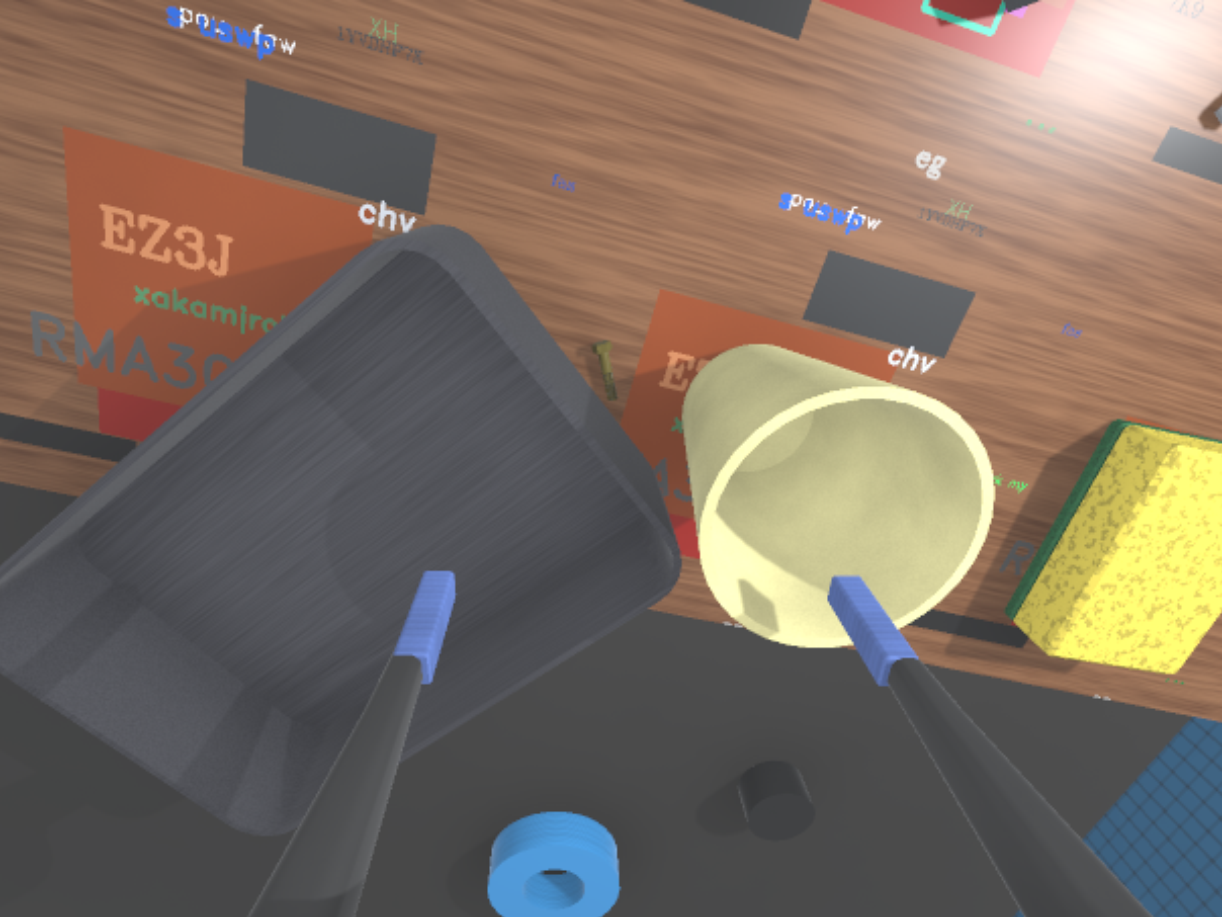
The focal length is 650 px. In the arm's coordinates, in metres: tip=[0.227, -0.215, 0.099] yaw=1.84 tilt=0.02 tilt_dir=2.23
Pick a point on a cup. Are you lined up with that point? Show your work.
Cup: pixel (828, 492)
Going straight down, the gripper lands at: (617, 456)
Gap right in the picture ≈ 0.070 m
Gap up in the picture ≈ -0.001 m
Picture right, in the arm's axes = (cos(yaw), sin(yaw)) = (cos(1.84), sin(1.84)) = (-0.266, 0.964)
Picture up, in the arm's axes = (-sin(yaw), cos(yaw)) = (-0.964, -0.266)
Move = gap right × picture right + gap up × picture up = 0.070 × (-0.266, 0.964) + (-0.001) × (-0.964, -0.266) = (-0.018, 0.068) m
Goal = tip + move = (0.227, -0.215) + (-0.018, 0.068) = (0.209, -0.147) m
Length of the move = √((-0.018)² + 0.068²) = 0.070 m
Lined up (within 0.02 m)? 0.070 ≥ 0.02, so no
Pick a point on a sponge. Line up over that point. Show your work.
Sponge: pixel (1138, 551)
Going straight down, the gripper lands at: (617, 456)
Gap right in the picture ≈ 0.195 m
Gap up in the picture ≈ -0.026 m
Picture right, in the arm's axes = (cos(yaw), sin(yaw)) = (cos(1.84), sin(1.84)) = (-0.266, 0.964)
Picture up, in the arm's axes = (-sin(yaw), cos(yaw)) = (-0.964, -0.266)
Move = gap right × picture right + gap up × picture up = 0.195 × (-0.266, 0.964) + (-0.026) × (-0.964, -0.266) = (-0.027, 0.195) m
Goal = tip + move = (0.227, -0.215) + (-0.027, 0.195) = (0.200, -0.020) m
Length of the move = √((-0.027)² + 0.195²) = 0.197 m
Lined up to begin with (within 0.02 m)? 0.197 ≥ 0.02, so no
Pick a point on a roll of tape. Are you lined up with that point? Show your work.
Roll of tape: pixel (553, 891)
Going straight down, the gripper lands at: (617, 456)
Gap right in the picture ≈ -0.024 m
Gap up in the picture ≈ -0.250 m
Picture right, in the arm's axes = (cos(yaw), sin(yaw)) = (cos(1.84), sin(1.84)) = (-0.266, 0.964)
Picture up, in the arm's axes = (-sin(yaw), cos(yaw)) = (-0.964, -0.266)
Move = gap right × picture right + gap up × picture up = -0.024 × (-0.266, 0.964) + (-0.250) × (-0.964, -0.266) = (0.247, 0.043) m
Goal = tip + move = (0.227, -0.215) + (0.247, 0.043) = (0.474, -0.172) m
Length of the move = √(0.247² + 0.043²) = 0.251 m
Lined up (within 0.02 m)? 0.251 ≥ 0.02, so no
